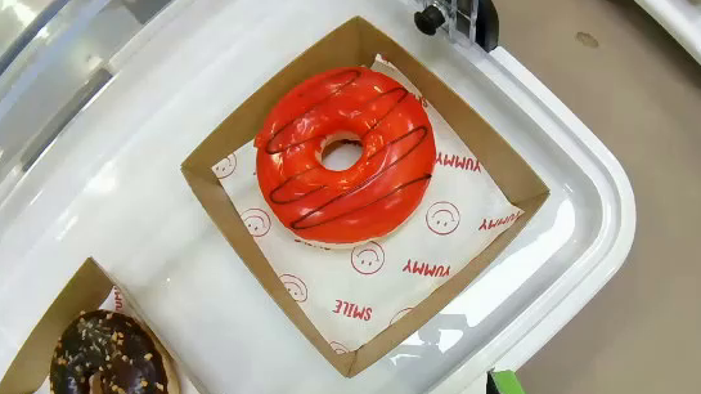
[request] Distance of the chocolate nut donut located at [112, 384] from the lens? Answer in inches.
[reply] ~8.5 in
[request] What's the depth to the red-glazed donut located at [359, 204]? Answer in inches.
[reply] ~8.5 in
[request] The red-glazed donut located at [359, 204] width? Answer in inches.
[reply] ~3.5 in
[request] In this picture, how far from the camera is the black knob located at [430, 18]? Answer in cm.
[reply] ~21.0 cm
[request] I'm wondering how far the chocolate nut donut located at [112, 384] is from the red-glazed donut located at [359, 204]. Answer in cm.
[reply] ~15.9 cm
